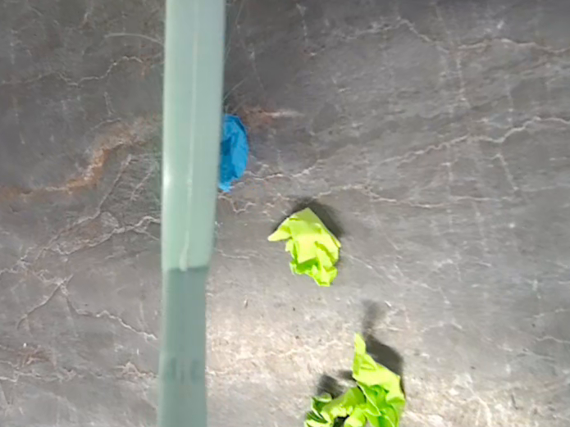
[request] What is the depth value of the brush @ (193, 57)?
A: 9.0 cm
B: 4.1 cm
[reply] A
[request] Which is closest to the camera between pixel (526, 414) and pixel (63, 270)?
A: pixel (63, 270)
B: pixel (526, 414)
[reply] B
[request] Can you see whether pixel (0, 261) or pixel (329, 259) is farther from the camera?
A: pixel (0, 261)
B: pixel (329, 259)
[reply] A
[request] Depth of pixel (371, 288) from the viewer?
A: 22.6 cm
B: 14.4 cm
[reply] A
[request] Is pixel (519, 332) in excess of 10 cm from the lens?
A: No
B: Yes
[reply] B
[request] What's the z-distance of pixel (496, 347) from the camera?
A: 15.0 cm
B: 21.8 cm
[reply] B
